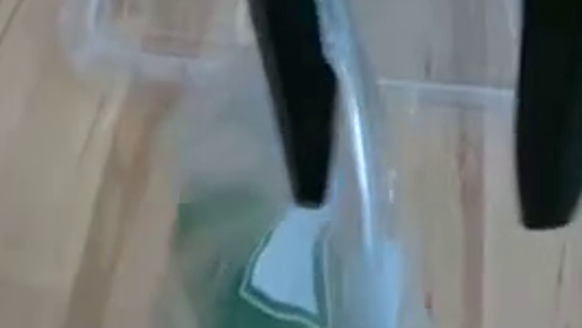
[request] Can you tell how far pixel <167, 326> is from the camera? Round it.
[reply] 29 cm.
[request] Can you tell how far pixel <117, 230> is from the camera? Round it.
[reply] 31 cm.
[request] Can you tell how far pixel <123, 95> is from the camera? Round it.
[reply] 34 cm.
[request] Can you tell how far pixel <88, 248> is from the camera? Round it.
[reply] 30 cm.
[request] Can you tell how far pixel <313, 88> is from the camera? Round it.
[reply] 11 cm.
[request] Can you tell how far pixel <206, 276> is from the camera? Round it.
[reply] 30 cm.
